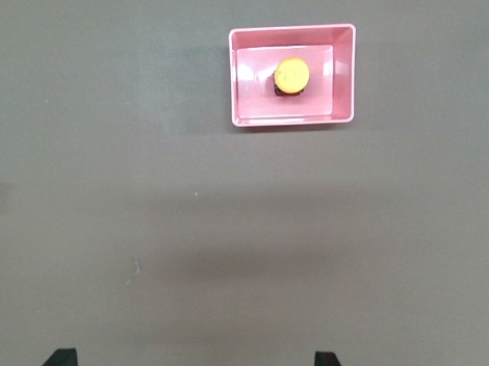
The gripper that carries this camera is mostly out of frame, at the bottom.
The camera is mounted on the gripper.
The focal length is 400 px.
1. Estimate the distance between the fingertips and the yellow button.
That's about 370 millimetres.
